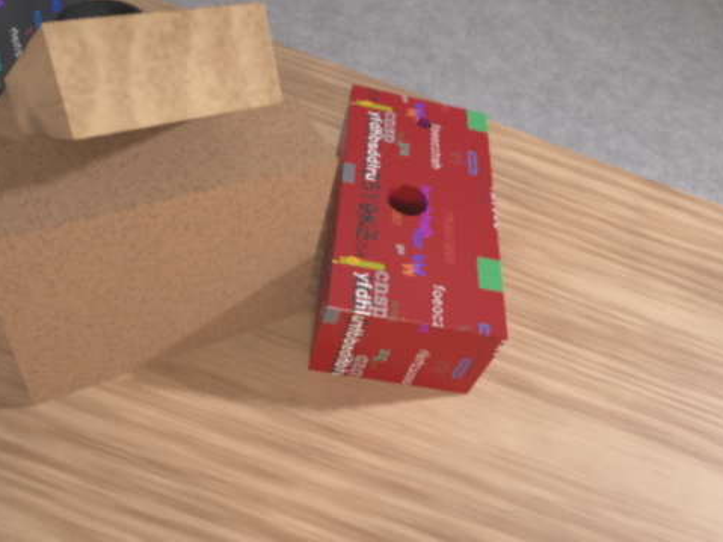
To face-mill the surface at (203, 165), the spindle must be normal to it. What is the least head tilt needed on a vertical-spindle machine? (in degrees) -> approx. 0°
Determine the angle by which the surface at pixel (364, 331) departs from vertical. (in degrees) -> approx. 0°
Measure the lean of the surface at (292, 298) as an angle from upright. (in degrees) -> approx. 0°
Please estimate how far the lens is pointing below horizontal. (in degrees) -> approx. 51°
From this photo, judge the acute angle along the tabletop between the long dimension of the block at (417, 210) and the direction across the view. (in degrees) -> approx. 86°
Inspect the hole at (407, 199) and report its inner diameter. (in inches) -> approx. 0.9 inches
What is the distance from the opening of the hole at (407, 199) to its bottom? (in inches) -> approx. 0.8 inches
